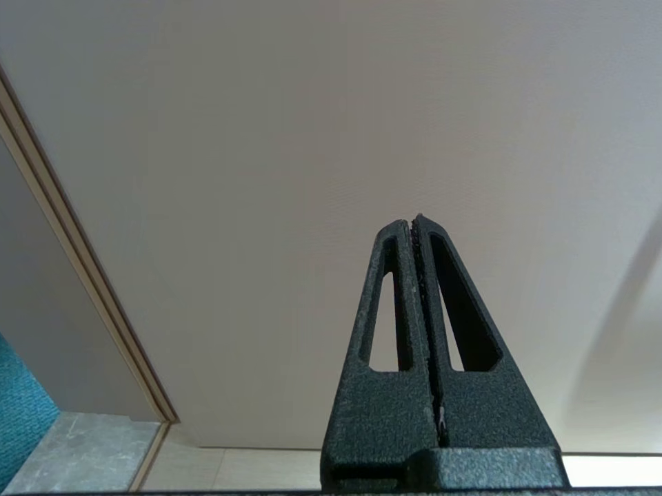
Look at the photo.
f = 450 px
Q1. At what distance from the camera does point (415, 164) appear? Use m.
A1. 0.486 meters

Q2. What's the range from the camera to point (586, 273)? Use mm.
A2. 545 millimeters

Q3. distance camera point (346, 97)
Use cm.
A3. 45.4 centimeters

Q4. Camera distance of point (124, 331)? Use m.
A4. 0.725 meters

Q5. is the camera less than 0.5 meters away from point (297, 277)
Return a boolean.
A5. false

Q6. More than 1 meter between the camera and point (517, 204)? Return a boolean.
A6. false

